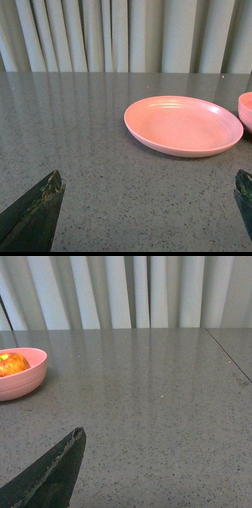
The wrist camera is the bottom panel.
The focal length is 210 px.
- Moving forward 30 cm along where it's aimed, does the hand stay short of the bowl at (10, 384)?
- No
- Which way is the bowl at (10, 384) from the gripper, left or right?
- Left
